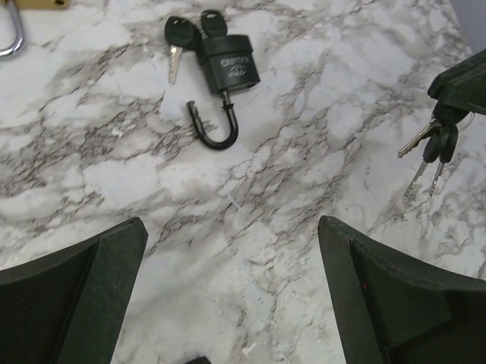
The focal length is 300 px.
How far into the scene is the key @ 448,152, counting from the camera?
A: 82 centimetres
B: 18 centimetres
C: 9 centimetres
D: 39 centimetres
B: 18 centimetres
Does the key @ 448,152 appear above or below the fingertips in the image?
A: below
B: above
B: above
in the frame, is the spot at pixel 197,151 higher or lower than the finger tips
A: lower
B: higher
B: higher
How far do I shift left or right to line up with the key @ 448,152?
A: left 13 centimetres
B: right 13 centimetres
B: right 13 centimetres
